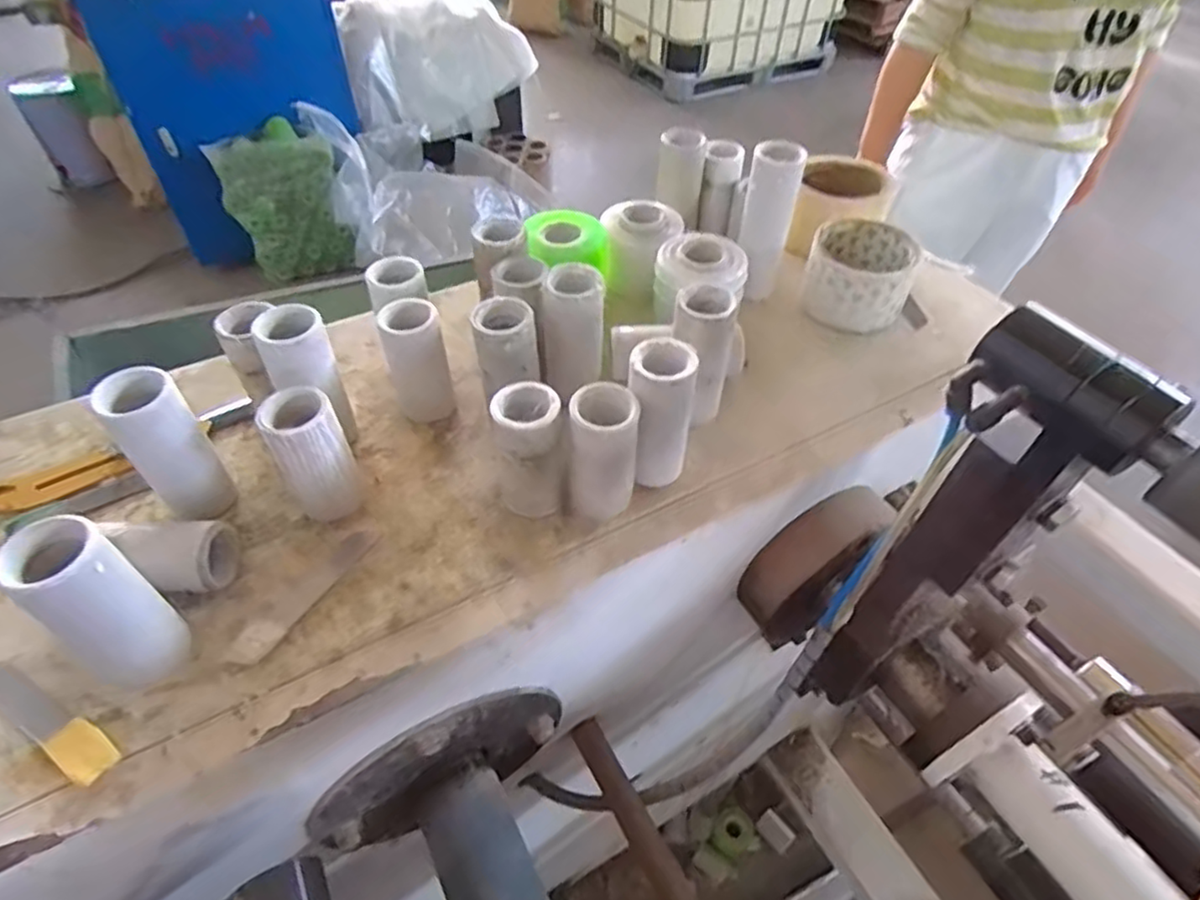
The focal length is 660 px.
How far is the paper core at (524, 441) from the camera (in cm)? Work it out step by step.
Edge pixels: (522, 381), (540, 518)
Actual size ≈ 8.6 cm
Size in the image = √((540 − 522)² + (518 − 381)²) = 138 px
Distance from the camera = focal length × actual size ÷ size in the image = 660 × 8.6 ÷ 138 = 41.1 cm
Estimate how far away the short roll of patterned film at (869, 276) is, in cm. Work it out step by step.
Edge pixels: (805, 265), (921, 265)
Actual size ≈ 9.9 cm
Size in the image = 921 − 805 = 116 px
Distance from the camera = focal length × actual size ÷ size in the image = 660 × 9.9 ÷ 116 = 56.3 cm
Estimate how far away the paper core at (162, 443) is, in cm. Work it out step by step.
Edge pixels: (118, 371), (215, 518)
Actual size ≈ 10.6 cm
Size in the image = √((215 − 118)² + (518 − 371)²) = 176 px
Distance from the camera = focal length × actual size ÷ size in the image = 660 × 10.6 ÷ 176 = 39.8 cm
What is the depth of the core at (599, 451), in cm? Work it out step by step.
Edge pixels: (603, 381), (603, 522)
Actual size ≈ 8.7 cm
Size in the image = 522 − 381 = 141 px
Distance from the camera = focal length × actual size ÷ size in the image = 660 × 8.7 ÷ 141 = 40.7 cm
